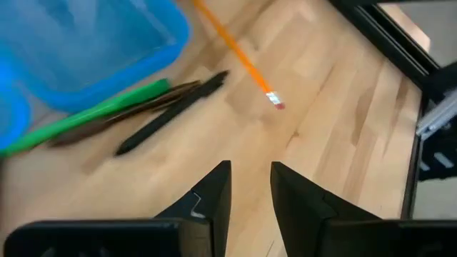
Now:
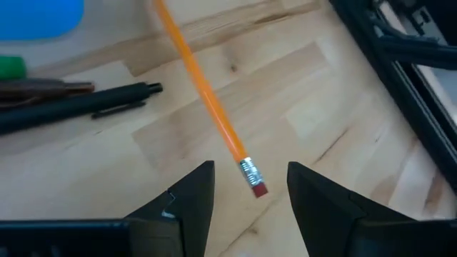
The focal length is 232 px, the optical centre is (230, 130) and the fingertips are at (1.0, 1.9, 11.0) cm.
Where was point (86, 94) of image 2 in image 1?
[199, 86]
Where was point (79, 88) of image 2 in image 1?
[195, 84]
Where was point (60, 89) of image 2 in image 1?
[189, 87]
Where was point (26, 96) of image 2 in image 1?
[178, 95]
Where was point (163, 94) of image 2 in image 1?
[229, 75]
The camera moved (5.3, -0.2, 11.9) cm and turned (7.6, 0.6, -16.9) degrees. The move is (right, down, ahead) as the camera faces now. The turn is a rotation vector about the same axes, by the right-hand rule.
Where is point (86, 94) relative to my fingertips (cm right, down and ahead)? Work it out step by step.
In image 1: (199, 86)
Lens distortion: small
With the camera's turn undone = (199, 86) rotated by (-7.6, -0.6, 16.9) degrees = (207, 110)
Shift in x = 207 - 86 = 121 px
Pixels from centre = 207 - 230 = -23 px
Depth = (focal length * move right - pixels from centre * move ahead) / shift = (232 * 5.3 - (-23) * 11.9) / 121 = (1229.6 - (-273.7)) / 121 = 1503.3 / 121 = 12.4 cm
Right of the camera = (x - centre x) * depth / focal length = (86 - 230) * 12.4 / 232 = -7.7 cm
Down from the camera = (y - centre y) * depth / focal length = (94 - 130) * 12.4 / 232 = -1.9 cm
From the fingertips = (right, down, depth) - fingertips = (-7.7, -1.9, 12.4) - (1.0, 1.9, 11.0) = (-8.7, -3.8, 1.4) cm
Between the fingers? no
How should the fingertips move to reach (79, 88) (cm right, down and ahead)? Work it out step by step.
In image 1: (195, 84)
Lens distortion: small
With the camera's turn undone = (195, 84) rotated by (-7.6, -0.6, 16.9) degrees = (203, 107)
Shift in x = 203 - 79 = 124 px
Pixels from centre = 203 - 230 = -27 px
Depth = (focal length * move right - pixels from centre * move ahead) / shift = (232 * 5.3 - (-27) * 11.9) / 124 = (1229.6 - (-321.3)) / 124 = 1550.9 / 124 = 12.5 cm
Right of the camera = (x - centre x) * depth / focal length = (79 - 230) * 12.5 / 232 = -8.1 cm
Down from the camera = (y - centre y) * depth / focal length = (88 - 130) * 12.5 / 232 = -2.3 cm
From the fingertips = (right, down, depth) - fingertips = (-8.1, -2.3, 12.5) - (1.0, 1.9, 11.0) = (-9.1, -4.2, 1.5) cm
Between the fingers? no
